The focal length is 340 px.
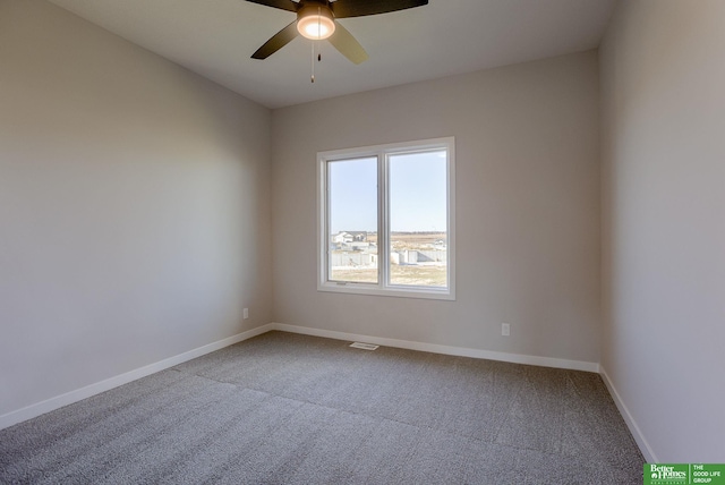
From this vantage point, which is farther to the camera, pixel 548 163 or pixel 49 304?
pixel 548 163

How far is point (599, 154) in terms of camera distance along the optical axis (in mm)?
3006

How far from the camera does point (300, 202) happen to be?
172 inches

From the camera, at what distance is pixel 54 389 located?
2.47 meters

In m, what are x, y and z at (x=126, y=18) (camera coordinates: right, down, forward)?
(-1.84, -1.75, 2.62)

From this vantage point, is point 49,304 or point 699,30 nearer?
point 699,30

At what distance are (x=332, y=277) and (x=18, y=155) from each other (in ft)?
9.96

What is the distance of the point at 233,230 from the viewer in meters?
4.00

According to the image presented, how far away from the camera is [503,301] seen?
338 cm

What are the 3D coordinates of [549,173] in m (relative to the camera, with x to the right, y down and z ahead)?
(1.78, -0.65, 3.18)

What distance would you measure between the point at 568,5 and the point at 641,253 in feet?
6.13

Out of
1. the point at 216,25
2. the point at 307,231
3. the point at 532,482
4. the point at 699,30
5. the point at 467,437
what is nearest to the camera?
the point at 699,30

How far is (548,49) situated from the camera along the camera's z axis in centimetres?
304

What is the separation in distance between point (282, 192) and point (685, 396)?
4137 millimetres

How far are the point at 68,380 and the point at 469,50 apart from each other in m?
4.28

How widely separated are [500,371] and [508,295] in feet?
2.39

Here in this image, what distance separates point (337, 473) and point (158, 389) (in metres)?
1.85

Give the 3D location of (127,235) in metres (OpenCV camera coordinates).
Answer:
(-2.04, -0.06, 2.92)

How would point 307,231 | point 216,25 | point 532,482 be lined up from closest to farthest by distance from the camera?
point 532,482, point 216,25, point 307,231

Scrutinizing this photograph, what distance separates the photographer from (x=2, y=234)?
86.9 inches

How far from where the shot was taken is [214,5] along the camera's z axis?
8.11 feet

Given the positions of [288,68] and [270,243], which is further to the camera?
[270,243]

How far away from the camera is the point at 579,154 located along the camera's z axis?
10.1ft
